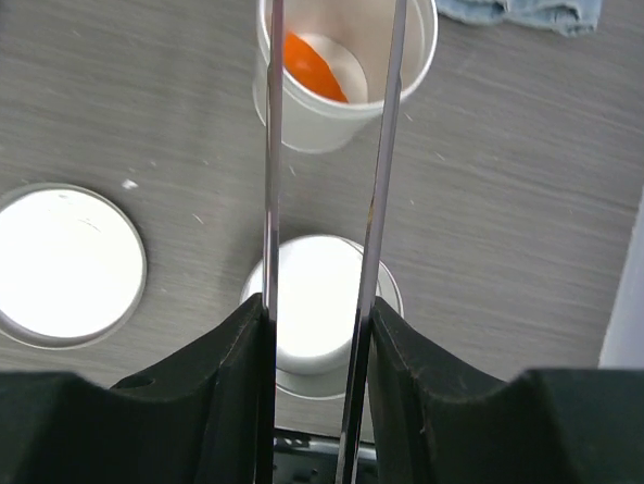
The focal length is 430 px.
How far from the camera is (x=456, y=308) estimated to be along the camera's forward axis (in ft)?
1.408

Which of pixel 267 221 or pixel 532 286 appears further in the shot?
pixel 532 286

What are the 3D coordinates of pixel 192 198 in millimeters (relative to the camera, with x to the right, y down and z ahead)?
(-115, -39, 380)

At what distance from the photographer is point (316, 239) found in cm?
39.1

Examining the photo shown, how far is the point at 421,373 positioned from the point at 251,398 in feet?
0.160

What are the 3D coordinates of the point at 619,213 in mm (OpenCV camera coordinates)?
(324, -31, 460)

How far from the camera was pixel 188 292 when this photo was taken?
15.06 inches

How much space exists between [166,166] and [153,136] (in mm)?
28

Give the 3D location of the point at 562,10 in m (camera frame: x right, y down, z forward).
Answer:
(0.234, -0.225, 0.416)

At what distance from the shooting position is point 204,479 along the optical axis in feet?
0.227

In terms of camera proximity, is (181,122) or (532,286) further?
(532,286)

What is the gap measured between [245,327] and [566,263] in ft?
1.449

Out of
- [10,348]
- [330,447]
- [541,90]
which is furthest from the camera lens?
[541,90]

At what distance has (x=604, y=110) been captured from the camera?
452 mm

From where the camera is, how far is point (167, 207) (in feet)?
1.236

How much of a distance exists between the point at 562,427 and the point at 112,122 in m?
0.406

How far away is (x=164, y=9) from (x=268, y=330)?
0.352 metres

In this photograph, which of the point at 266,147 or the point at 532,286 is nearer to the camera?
the point at 266,147

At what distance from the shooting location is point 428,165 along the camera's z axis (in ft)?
1.372

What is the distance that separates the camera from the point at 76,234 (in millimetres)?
362

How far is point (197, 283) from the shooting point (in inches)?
15.09

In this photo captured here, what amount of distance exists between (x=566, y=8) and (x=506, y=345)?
338 millimetres

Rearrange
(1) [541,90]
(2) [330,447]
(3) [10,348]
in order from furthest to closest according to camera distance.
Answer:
(1) [541,90]
(2) [330,447]
(3) [10,348]
